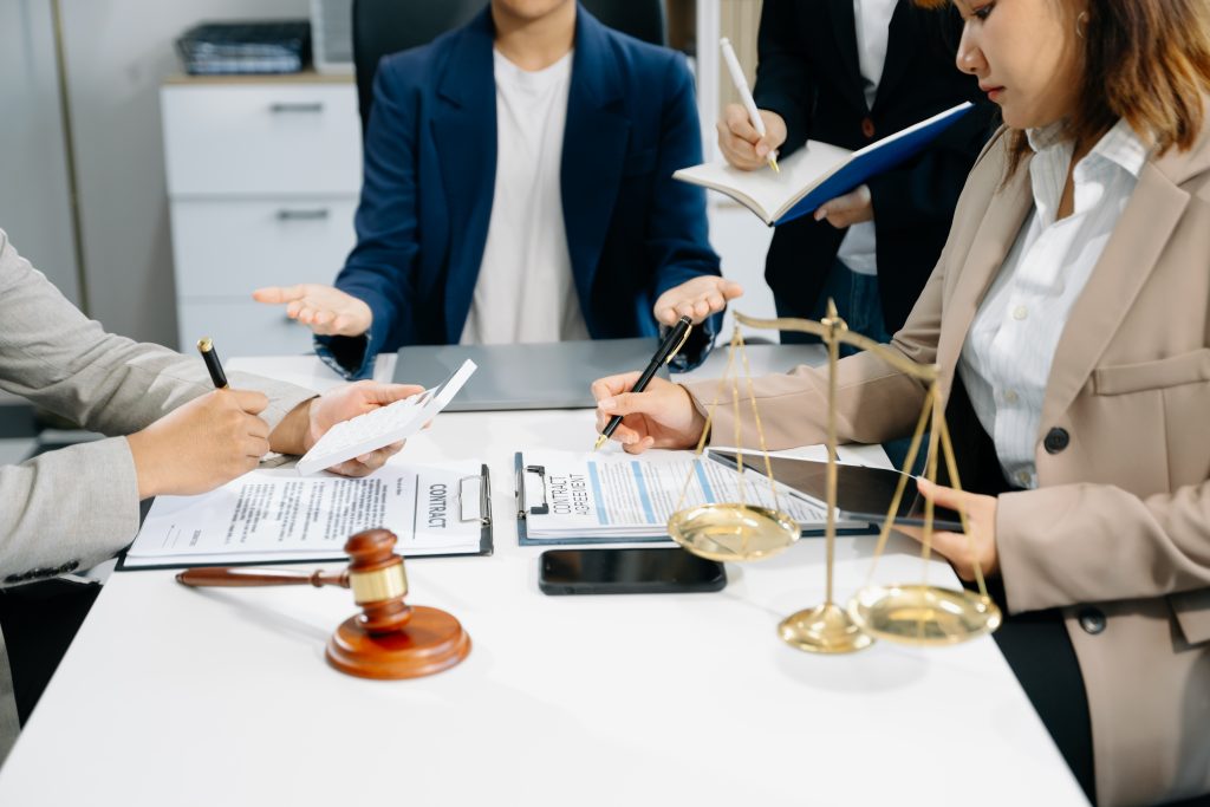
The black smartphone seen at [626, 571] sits 57 in from the camera.
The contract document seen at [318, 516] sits 61 in from the camera.
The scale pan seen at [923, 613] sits 51 in from the camera.
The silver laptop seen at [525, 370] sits 78 in from the camera.
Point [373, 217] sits 92 in from the camera.
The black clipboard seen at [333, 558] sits 59 in from the camera.
